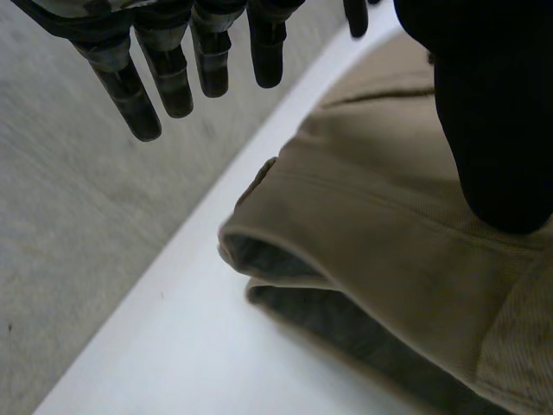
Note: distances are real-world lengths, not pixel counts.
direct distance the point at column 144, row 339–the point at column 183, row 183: 12in
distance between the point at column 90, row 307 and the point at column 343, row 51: 24in
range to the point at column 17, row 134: 19in
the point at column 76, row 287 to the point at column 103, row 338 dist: 4in
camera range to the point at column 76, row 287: 20in
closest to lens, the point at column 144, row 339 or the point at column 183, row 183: The point at column 144, row 339
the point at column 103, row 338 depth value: 19in
